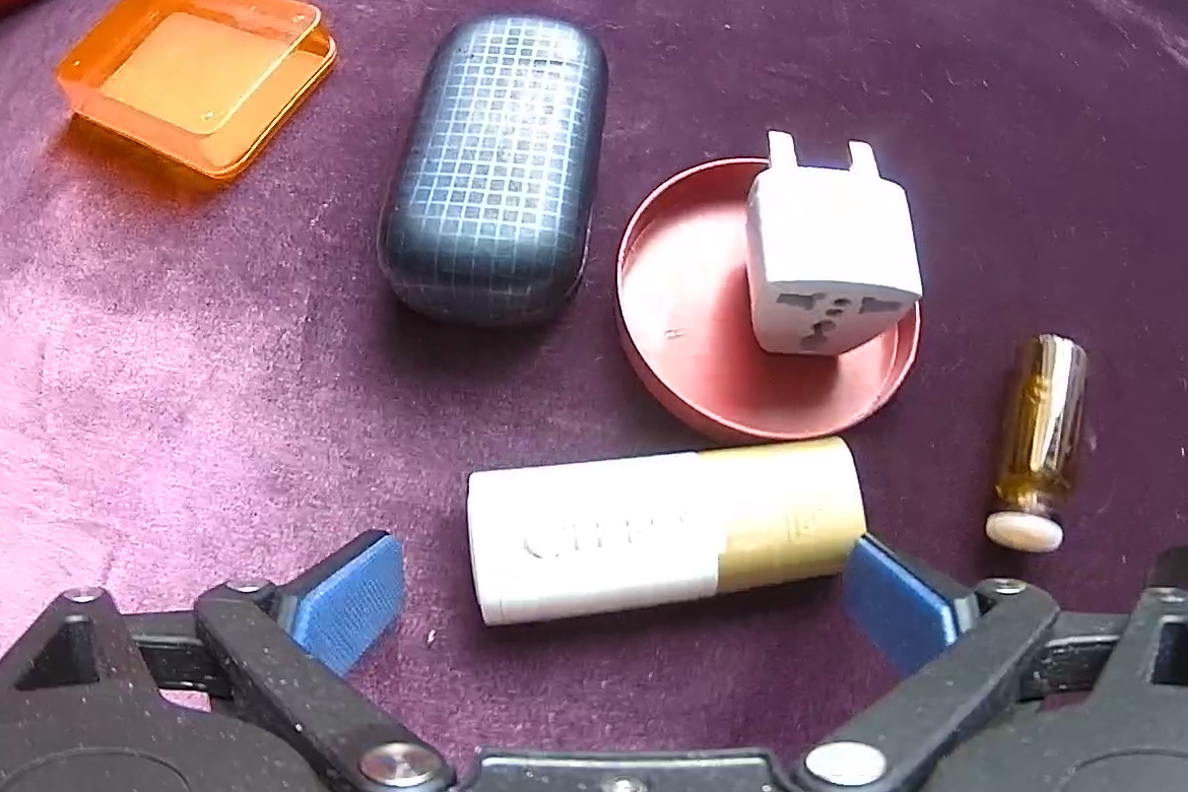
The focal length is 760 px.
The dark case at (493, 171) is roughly 5cm across.
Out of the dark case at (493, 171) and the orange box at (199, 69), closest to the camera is the dark case.
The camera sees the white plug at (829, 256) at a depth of 15cm.
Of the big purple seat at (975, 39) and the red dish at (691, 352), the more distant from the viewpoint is the big purple seat.
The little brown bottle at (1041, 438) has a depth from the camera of 17cm.
